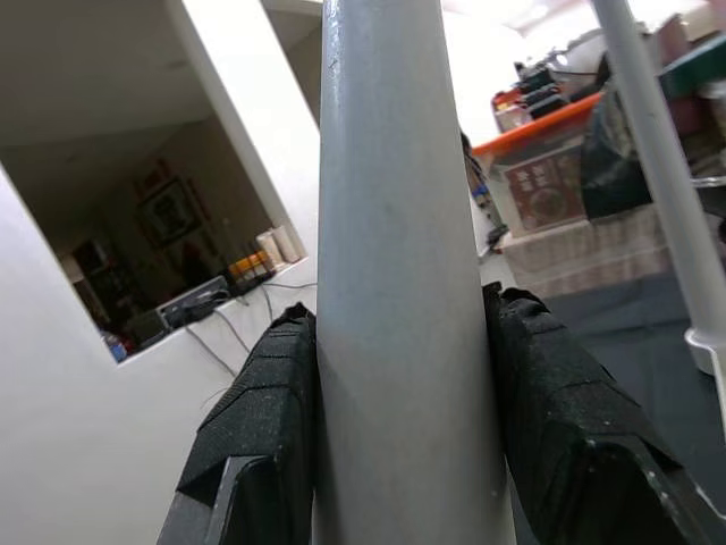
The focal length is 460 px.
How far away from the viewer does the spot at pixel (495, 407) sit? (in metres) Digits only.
0.08
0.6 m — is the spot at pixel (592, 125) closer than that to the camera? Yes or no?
no
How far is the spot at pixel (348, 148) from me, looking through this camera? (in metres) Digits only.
0.09
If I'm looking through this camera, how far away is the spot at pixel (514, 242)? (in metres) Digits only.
1.21
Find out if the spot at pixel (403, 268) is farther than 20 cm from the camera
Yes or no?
no
